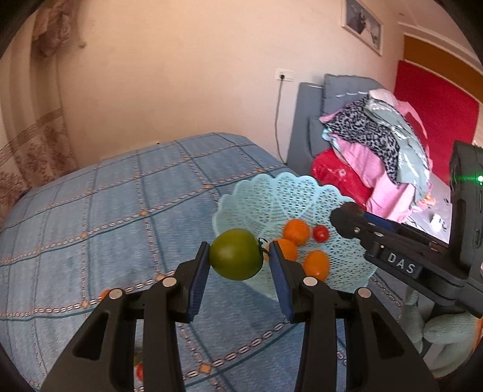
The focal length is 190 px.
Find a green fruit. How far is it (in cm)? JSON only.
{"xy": [235, 252], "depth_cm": 10.4}
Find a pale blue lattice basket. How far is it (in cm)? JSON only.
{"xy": [260, 206], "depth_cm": 28.8}
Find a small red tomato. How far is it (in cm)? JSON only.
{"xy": [321, 234], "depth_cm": 24.5}
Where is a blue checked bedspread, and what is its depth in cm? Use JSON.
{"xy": [118, 222], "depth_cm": 26.9}
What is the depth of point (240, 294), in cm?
20.3
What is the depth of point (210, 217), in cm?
29.3
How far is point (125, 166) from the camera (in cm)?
40.7
